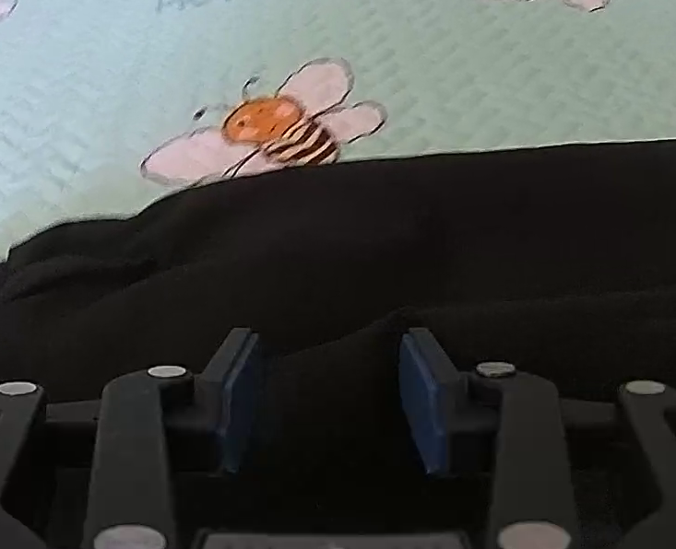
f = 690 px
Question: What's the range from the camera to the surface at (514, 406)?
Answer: 93 mm.

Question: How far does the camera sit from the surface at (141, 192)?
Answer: 328 mm.

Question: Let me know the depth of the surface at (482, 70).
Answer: 403 mm.

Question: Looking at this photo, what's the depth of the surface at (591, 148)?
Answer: 286 mm.

